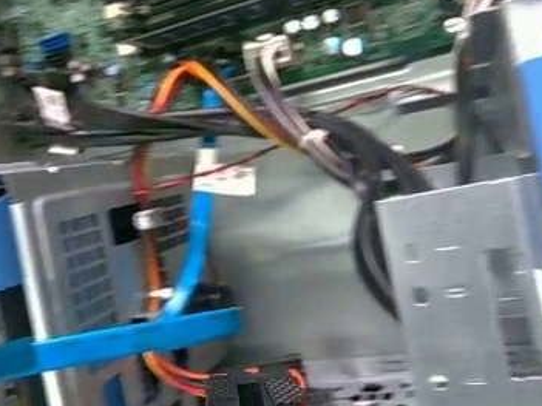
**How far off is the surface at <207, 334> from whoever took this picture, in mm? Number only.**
176

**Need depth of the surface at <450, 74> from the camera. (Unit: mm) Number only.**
276

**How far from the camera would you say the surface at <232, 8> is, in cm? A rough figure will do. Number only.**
27

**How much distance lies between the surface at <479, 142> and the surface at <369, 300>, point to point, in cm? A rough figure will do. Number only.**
12

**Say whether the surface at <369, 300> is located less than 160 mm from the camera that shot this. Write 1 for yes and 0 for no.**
0

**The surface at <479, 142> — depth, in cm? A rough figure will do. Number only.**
21

